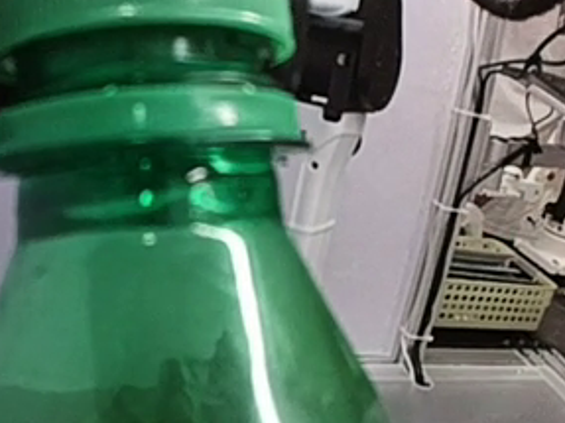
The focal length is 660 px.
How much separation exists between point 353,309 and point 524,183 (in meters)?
0.632

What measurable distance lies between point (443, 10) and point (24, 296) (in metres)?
0.726

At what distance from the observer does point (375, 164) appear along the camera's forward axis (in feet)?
2.469

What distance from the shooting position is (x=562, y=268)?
4.159 ft

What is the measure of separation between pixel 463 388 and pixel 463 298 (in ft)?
0.634

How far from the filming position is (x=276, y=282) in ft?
0.214

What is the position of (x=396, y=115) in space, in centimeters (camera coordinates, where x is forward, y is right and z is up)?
(74.1, 12.9, 11.0)

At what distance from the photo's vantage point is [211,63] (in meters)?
0.069

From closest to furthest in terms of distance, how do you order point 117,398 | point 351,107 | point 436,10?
point 117,398, point 351,107, point 436,10

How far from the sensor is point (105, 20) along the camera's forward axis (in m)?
0.063

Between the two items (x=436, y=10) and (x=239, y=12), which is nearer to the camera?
(x=239, y=12)

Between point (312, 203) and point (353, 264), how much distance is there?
12.40 inches

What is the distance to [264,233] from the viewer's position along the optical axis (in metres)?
0.068

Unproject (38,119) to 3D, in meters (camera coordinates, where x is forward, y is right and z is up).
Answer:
(0.062, -0.024, 0.010)

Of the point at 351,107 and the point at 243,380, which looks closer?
the point at 243,380

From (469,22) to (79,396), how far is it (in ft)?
2.464

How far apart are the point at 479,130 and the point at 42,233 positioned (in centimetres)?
73.7

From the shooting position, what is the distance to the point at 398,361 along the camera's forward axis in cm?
83.4

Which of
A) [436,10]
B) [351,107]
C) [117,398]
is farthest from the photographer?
[436,10]

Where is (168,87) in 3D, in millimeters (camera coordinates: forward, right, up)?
(65, -11, 12)

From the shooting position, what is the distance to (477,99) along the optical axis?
0.737m

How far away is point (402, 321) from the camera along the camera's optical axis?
32.62 inches

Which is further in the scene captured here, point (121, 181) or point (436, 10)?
point (436, 10)
